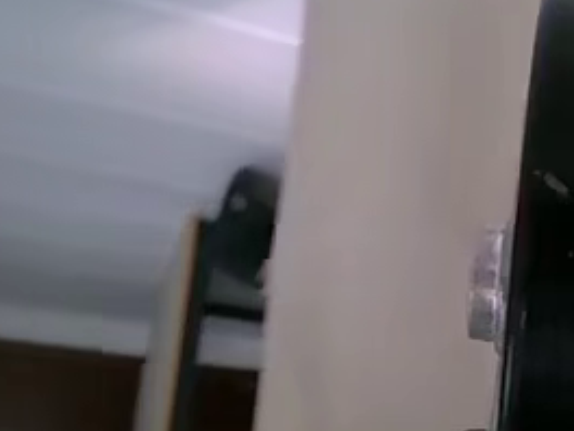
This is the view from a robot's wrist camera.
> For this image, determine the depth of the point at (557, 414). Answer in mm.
72 mm
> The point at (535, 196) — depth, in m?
0.074 m
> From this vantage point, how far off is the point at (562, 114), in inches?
3.0 in
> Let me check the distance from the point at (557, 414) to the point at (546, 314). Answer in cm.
0.9 cm
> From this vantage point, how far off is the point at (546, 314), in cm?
7.2 cm
